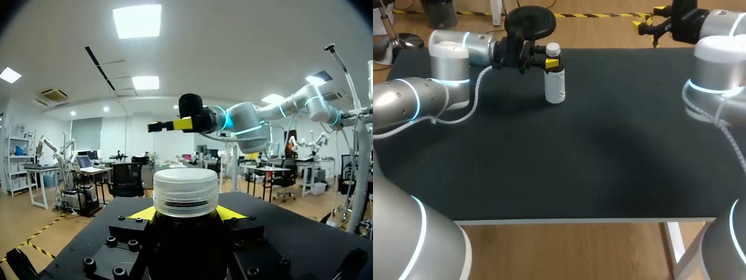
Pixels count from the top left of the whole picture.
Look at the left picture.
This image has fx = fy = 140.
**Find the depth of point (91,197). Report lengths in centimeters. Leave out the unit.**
192.7

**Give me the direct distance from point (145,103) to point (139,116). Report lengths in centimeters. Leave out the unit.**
81.3

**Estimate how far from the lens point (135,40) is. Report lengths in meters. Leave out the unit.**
1.415

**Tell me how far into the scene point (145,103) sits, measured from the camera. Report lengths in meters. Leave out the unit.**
3.393

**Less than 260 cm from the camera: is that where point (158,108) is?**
no

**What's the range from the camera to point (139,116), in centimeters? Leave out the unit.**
407.0

